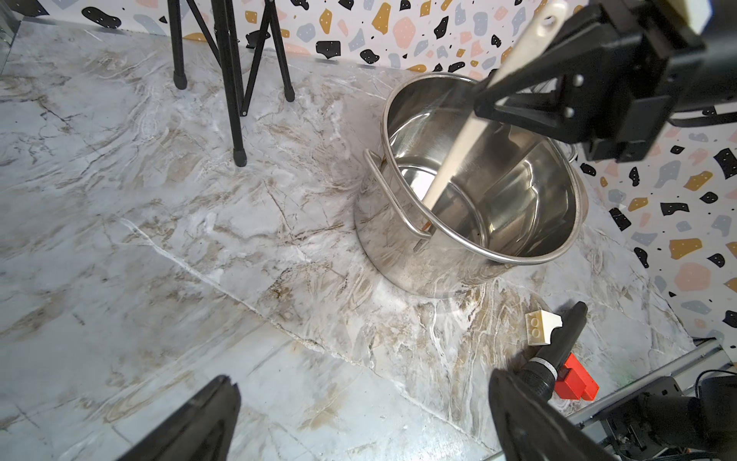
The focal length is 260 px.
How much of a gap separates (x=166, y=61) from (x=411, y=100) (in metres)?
0.421

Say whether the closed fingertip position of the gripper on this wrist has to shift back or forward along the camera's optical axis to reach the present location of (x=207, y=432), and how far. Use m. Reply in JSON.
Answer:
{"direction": "back", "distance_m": 0.018}

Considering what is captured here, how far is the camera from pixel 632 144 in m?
0.159

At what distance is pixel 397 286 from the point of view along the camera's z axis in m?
0.382

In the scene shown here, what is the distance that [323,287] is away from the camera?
1.167ft

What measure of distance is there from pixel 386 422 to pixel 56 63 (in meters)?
0.658

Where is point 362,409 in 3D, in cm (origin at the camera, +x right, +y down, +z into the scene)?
(-0.2, 19.0, 31.0)

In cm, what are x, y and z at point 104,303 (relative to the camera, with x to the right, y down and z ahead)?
(-28.3, 6.4, 28.1)

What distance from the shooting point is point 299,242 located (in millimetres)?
372

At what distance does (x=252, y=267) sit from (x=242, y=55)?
410mm

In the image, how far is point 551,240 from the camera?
31.1 centimetres

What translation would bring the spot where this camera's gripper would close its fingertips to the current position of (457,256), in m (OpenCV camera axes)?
(0.094, -0.035, 0.166)

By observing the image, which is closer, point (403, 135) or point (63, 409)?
point (63, 409)

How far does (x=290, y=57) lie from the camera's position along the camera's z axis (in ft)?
1.765

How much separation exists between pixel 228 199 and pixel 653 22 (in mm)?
424

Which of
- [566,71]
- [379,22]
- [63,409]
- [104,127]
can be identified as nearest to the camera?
[566,71]

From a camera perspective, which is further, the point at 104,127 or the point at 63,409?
the point at 104,127

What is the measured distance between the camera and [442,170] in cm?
25.7

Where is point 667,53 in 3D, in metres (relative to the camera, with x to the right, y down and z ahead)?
(0.156, -0.090, 0.133)

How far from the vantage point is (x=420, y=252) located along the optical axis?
28.5 centimetres

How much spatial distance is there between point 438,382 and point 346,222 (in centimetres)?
24.9

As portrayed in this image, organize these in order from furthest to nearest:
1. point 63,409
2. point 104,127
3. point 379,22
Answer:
point 379,22 → point 104,127 → point 63,409

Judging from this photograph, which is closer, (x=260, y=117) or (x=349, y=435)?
(x=349, y=435)

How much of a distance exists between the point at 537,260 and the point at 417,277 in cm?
13.4

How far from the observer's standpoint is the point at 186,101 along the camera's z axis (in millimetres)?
415

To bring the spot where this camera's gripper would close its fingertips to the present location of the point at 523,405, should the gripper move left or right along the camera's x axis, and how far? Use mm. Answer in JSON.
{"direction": "right", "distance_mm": 46}

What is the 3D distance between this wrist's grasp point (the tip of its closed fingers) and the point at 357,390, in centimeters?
25.2
